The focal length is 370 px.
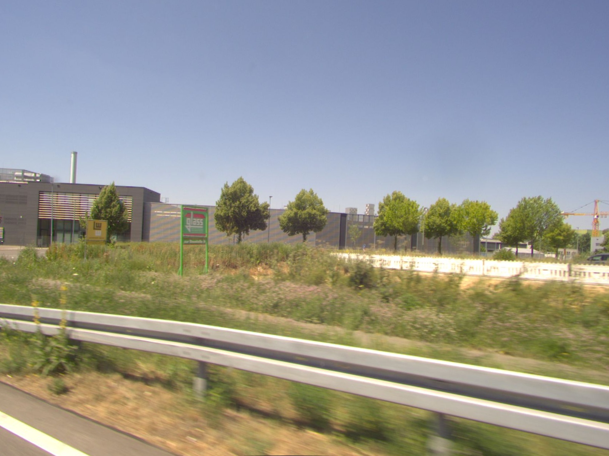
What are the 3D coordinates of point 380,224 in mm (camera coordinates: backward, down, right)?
(-62389, -495, 12495)

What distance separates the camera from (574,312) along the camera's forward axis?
974 cm

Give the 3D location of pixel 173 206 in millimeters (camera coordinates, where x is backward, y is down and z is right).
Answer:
(-69494, -3951, -24801)

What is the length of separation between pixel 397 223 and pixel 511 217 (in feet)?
72.3

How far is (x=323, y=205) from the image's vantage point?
187 feet

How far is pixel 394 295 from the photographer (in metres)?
12.0

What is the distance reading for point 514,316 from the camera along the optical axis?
9.93 meters

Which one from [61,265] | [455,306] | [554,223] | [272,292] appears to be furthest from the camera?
[554,223]

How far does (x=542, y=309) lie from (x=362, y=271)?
5.08m

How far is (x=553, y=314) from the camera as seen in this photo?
32.3 feet

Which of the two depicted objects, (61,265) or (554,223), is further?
(554,223)

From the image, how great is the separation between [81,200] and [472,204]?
6900 cm

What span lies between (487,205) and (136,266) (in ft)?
189

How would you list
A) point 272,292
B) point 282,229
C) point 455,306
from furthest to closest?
point 282,229
point 272,292
point 455,306

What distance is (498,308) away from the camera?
10539 millimetres

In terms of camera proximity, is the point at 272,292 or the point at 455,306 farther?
the point at 272,292

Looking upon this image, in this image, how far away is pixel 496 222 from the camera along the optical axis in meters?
61.0

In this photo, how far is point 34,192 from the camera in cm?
6634

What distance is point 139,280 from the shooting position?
1602 cm

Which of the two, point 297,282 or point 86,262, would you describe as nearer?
point 297,282

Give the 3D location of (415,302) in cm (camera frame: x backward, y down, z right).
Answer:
(-1116, 212, 324)

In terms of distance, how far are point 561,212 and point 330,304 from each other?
6762 centimetres

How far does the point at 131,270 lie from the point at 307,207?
41.2 metres
